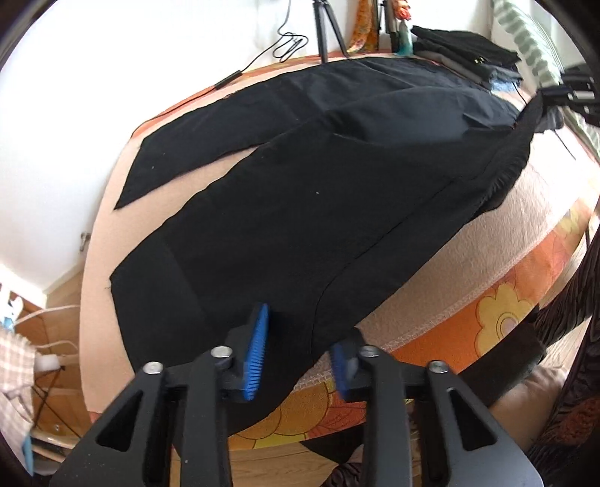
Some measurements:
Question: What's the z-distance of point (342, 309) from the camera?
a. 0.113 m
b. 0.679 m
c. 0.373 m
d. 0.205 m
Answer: a. 0.113 m

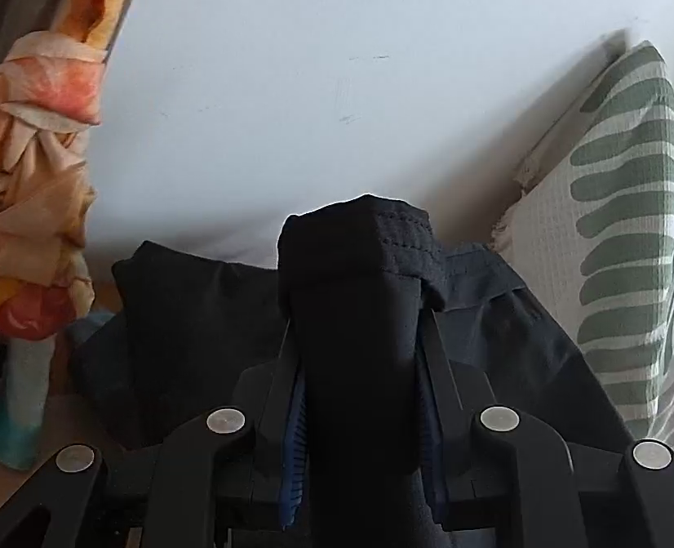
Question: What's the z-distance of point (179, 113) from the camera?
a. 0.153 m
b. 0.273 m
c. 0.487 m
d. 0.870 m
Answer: b. 0.273 m

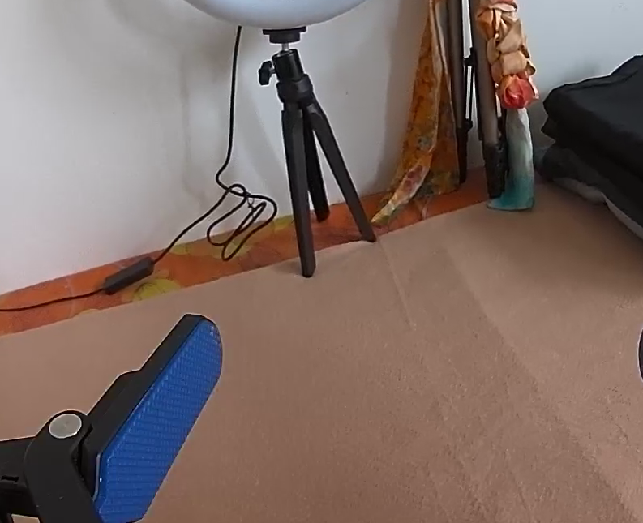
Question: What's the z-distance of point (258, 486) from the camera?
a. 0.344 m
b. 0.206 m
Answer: a. 0.344 m

